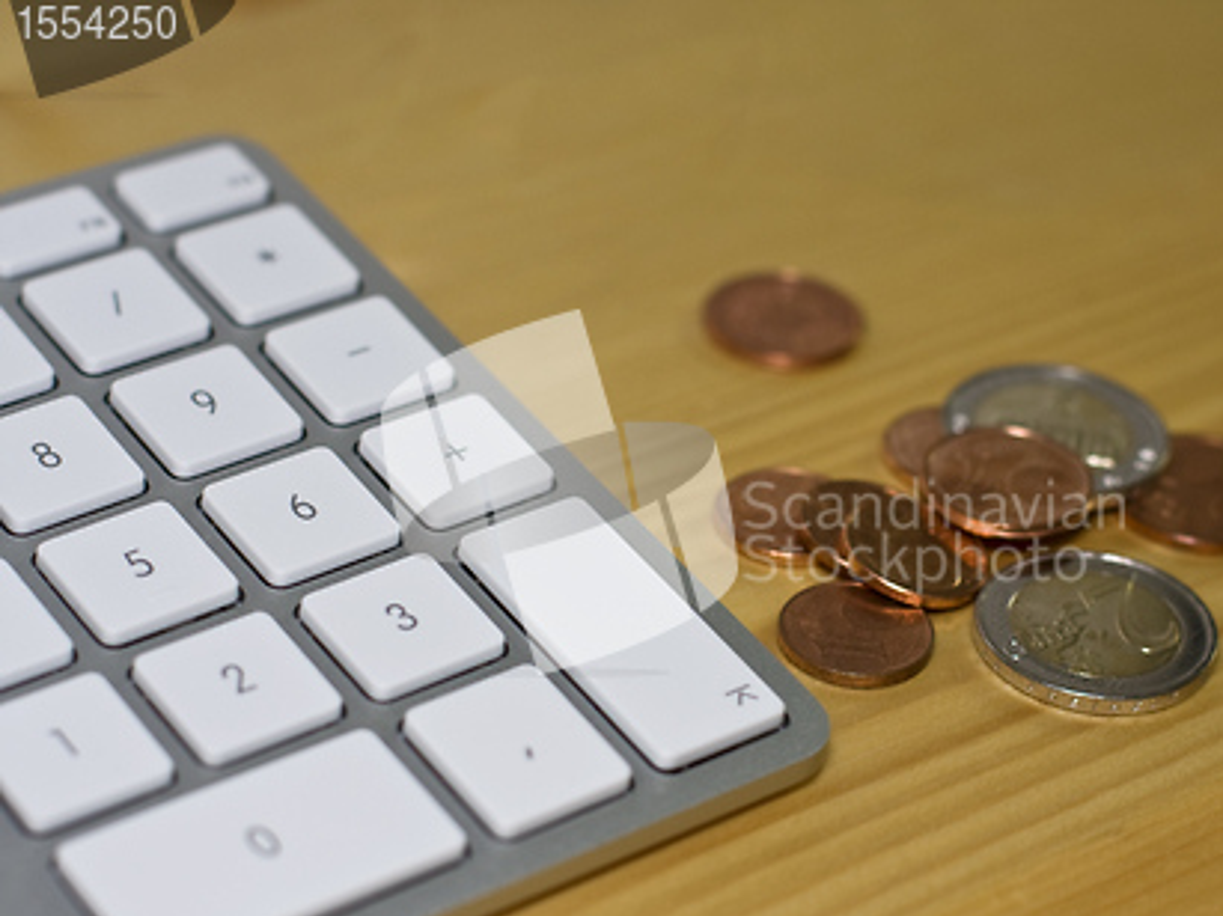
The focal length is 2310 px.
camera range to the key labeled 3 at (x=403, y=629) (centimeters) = 23
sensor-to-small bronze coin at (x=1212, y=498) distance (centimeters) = 27
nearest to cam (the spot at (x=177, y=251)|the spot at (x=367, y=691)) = spot at (x=367, y=691)
